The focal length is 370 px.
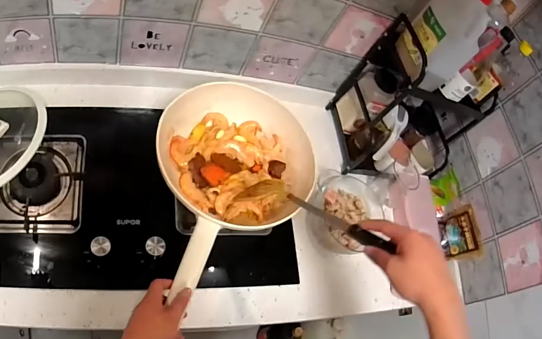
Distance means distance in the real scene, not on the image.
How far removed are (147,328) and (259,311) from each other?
0.331m

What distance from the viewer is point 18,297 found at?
1.721 feet

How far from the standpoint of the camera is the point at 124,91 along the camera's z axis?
83.2cm

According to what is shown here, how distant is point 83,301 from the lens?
23.13 inches

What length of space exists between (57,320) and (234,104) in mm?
573

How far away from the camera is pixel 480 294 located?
0.830m

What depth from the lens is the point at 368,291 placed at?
2.763 ft

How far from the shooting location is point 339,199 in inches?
35.09

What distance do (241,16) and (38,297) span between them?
2.288 ft

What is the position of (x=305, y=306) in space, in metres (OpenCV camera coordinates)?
(0.081, 0.289, 0.746)

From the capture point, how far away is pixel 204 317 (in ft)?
2.162

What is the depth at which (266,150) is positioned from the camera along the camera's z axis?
79.2 cm

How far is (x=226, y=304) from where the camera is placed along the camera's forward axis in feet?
2.260

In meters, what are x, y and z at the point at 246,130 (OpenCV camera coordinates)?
(-0.051, -0.084, 0.783)

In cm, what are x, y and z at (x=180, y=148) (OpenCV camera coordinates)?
(-17.2, -4.2, 69.0)
